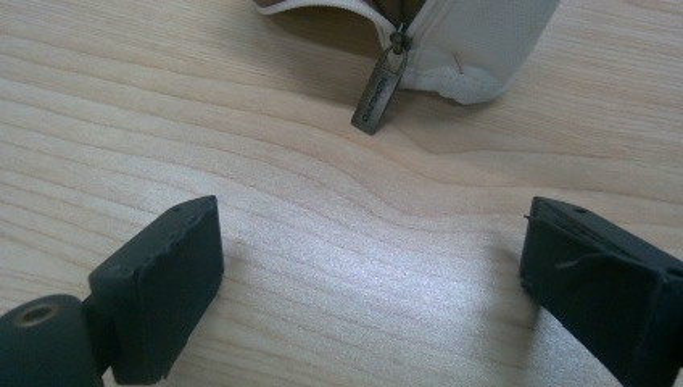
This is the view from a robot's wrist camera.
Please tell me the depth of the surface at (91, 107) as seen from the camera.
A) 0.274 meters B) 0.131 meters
B) 0.131 meters
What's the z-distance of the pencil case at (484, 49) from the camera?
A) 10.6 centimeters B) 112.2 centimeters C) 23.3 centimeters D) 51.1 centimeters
A) 10.6 centimeters
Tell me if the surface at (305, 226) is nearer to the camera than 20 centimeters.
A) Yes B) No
A) Yes
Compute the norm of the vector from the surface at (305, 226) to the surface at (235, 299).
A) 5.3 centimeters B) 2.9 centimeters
B) 2.9 centimeters
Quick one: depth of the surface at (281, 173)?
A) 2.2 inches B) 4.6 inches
B) 4.6 inches
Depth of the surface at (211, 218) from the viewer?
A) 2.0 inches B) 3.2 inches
B) 3.2 inches
